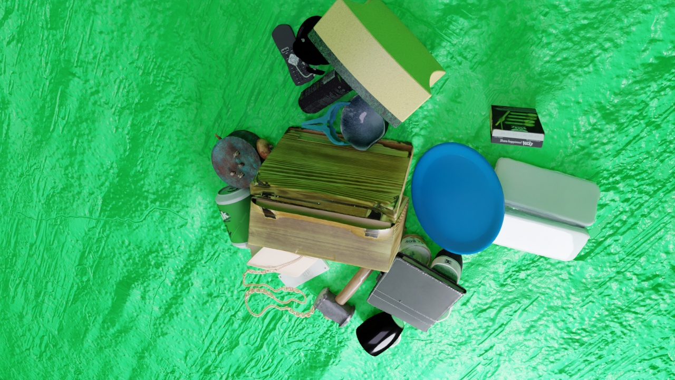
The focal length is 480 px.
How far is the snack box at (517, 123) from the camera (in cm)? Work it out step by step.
Endpoints: (490, 127), (542, 128)
Physical size: about 9.3 cm
Apparent size = sqrt((542 - 490)^2 + (128 - 127)^2) = 52 px
Distance = focal length * physical size / apparent size = 480 * 9.3 / 52 = 85.8 cm
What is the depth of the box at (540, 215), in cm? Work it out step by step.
Endpoints: (494, 169), (599, 196)
Physical size: about 21.1 cm
Apparent size = sqrt((599 - 494)^2 + (196 - 169)^2) = 108 px
Distance = focal length * physical size / apparent size = 480 * 21.1 / 108 = 93.8 cm
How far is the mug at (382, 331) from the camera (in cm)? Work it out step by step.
Endpoints: (364, 350), (402, 327)
Physical size: about 10.9 cm
Apparent size = sqrt((402 - 364)^2 + (350 - 327)^2) = 44 px
Distance = focal length * physical size / apparent size = 480 * 10.9 / 44 = 118.9 cm
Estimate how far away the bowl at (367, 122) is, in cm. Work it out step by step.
Endpoints: (343, 107), (379, 140)
Physical size: about 9.6 cm
Apparent size = sqrt((379 - 343)^2 + (140 - 107)^2) = 49 px
Distance = focal length * physical size / apparent size = 480 * 9.6 / 49 = 94.0 cm
